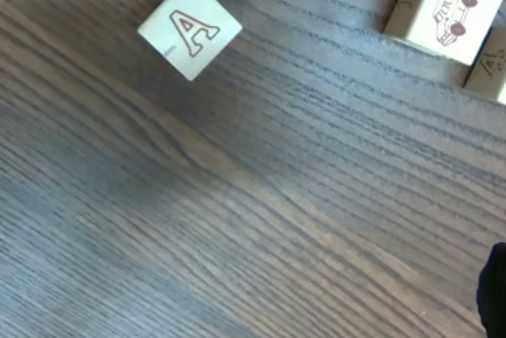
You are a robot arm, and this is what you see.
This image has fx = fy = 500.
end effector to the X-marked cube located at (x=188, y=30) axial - 11.6 centimetres.
